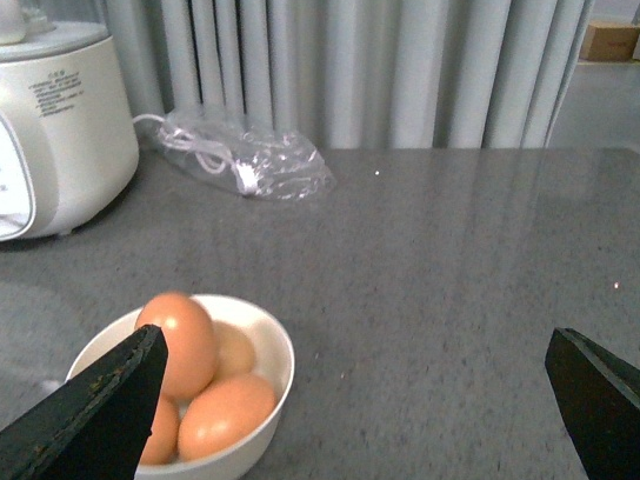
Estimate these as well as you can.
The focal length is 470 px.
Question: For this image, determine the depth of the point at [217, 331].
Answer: I'd estimate 27.7 cm.

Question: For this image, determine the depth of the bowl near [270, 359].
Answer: I'd estimate 27.6 cm.

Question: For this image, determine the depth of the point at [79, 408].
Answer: I'd estimate 7.2 cm.

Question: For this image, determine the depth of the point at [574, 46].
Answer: I'd estimate 60.8 cm.

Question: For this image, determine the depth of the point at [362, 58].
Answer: I'd estimate 60.4 cm.

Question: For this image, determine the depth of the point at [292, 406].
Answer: I'd estimate 28.5 cm.

